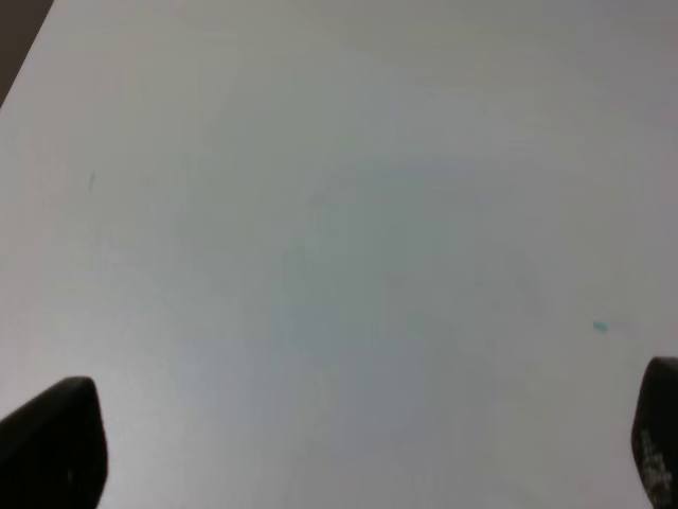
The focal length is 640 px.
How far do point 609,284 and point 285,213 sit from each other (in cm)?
21.5

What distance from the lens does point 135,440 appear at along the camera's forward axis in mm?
338

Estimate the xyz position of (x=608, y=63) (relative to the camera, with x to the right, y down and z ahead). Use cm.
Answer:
(22.1, -15.3, 53.1)

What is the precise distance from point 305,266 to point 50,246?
155 mm

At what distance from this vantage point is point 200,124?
456 millimetres

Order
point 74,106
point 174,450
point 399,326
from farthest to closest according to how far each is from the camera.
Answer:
point 74,106 > point 399,326 > point 174,450

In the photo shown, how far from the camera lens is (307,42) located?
51.0cm

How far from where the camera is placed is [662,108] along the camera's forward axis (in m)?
0.509

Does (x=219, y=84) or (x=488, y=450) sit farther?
(x=219, y=84)

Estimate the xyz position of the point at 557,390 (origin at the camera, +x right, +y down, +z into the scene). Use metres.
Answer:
(0.128, 0.081, 0.377)

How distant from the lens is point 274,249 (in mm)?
408

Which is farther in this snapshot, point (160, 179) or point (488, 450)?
point (160, 179)

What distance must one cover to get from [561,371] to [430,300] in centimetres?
8.7

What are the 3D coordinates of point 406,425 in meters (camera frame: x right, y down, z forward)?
(0.038, 0.096, 0.356)

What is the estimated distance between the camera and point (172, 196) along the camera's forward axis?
422 mm

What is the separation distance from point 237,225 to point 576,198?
0.774 feet

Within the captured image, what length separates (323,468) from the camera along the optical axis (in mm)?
340

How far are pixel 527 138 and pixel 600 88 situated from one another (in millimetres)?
88

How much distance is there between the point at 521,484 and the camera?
0.346m

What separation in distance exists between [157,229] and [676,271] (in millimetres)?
339

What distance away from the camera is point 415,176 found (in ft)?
1.476

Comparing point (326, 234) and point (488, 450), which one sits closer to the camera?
point (488, 450)

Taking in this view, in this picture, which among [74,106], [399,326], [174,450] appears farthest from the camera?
[74,106]
